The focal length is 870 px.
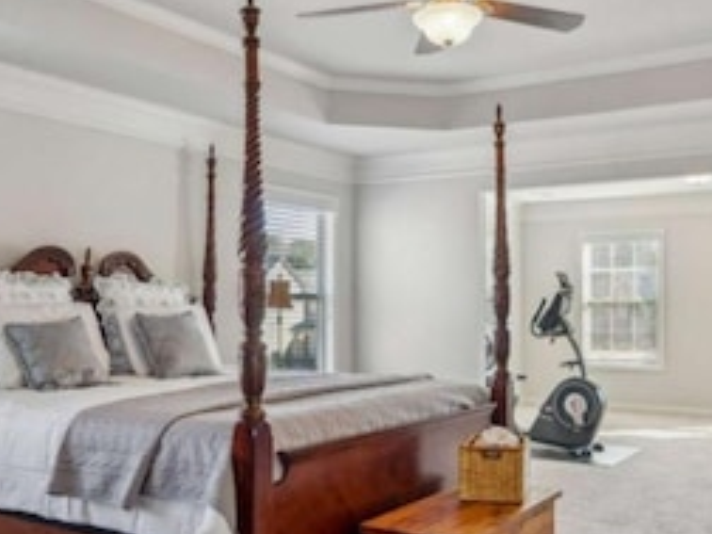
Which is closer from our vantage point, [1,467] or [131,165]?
[1,467]

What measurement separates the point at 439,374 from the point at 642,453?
5.88ft

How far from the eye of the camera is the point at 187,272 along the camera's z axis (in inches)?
228

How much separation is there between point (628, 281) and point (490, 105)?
4.28m

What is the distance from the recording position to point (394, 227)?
729 cm

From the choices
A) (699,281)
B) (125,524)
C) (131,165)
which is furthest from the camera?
(699,281)

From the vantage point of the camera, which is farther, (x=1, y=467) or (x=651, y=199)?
(x=651, y=199)

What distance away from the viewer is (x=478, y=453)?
3.47m

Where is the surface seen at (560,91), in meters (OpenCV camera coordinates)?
(1.37, -1.16, 5.80)

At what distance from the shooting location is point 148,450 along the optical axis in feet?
10.1

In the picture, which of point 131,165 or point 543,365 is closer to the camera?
point 131,165

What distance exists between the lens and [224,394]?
376 centimetres

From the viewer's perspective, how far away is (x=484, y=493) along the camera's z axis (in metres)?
3.47

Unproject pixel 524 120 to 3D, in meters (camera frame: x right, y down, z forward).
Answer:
(1.15, -0.99, 5.92)

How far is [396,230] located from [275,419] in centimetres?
428

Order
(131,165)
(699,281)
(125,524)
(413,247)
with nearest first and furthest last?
(125,524) → (131,165) → (413,247) → (699,281)

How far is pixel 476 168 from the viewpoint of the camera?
22.6 ft

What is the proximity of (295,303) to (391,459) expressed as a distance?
3.44 metres

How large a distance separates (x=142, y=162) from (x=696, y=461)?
4.60m

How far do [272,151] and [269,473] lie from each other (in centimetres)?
401

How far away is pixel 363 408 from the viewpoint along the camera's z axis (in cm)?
356

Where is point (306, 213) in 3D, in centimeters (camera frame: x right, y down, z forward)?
(-38, -42, 706)

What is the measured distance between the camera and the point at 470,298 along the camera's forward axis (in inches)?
271
